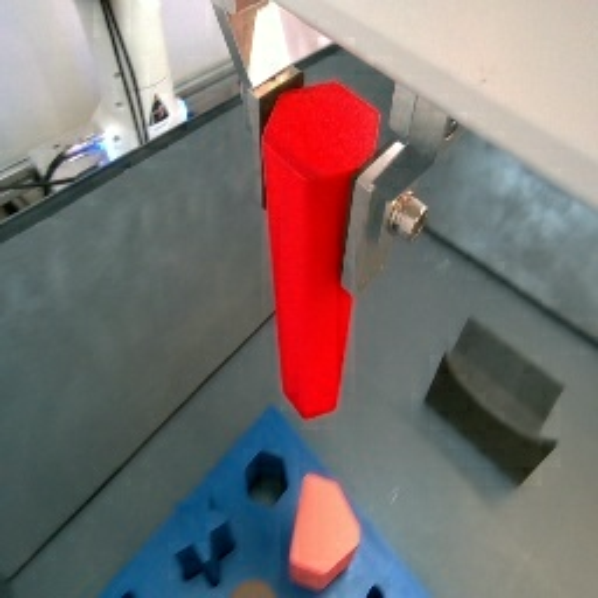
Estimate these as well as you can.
Judge whether the spot at [162, 423] lies more than 0.8 m away from the camera.
[A] Yes
[B] No
Answer: [B]
I want to know how far the spot at [363, 50] is from the camera.
[A] 0.17 m
[B] 0.08 m
Answer: [B]
Now determine: the spot at [302, 237] or the spot at [531, 475], which is farther from the camera?
[A] the spot at [302, 237]
[B] the spot at [531, 475]
Answer: [B]
Length of the straight line joining the spot at [428, 188] and the spot at [452, 307]?
[A] 0.31 m
[B] 0.09 m
[C] 0.05 m
[D] 0.17 m
Answer: [D]
